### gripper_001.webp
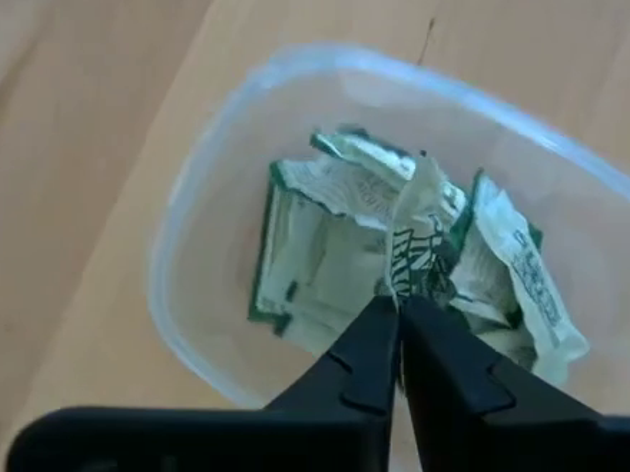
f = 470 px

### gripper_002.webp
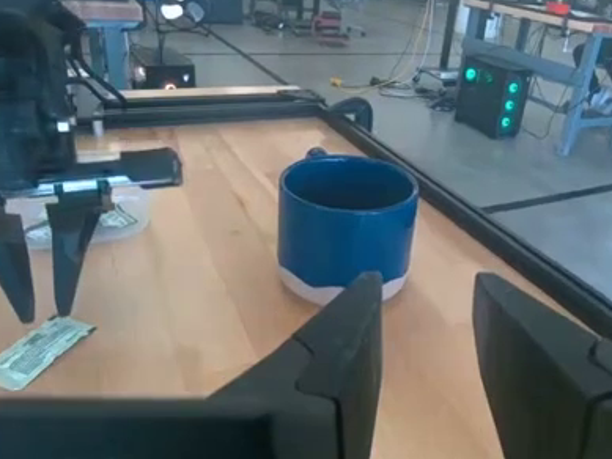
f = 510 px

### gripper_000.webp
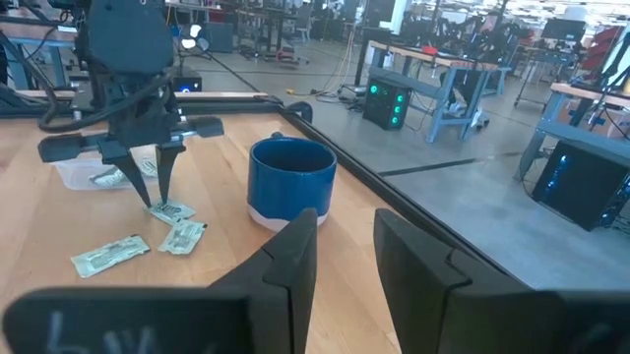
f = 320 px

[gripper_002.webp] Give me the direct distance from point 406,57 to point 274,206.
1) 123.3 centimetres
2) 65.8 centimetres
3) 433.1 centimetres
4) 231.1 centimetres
3
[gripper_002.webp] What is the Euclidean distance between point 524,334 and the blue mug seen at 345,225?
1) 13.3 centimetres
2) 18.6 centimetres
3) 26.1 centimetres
3
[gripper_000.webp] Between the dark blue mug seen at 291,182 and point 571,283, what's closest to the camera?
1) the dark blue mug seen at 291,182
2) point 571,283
1
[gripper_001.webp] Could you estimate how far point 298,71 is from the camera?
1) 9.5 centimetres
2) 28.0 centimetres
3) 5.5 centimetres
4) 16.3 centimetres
4
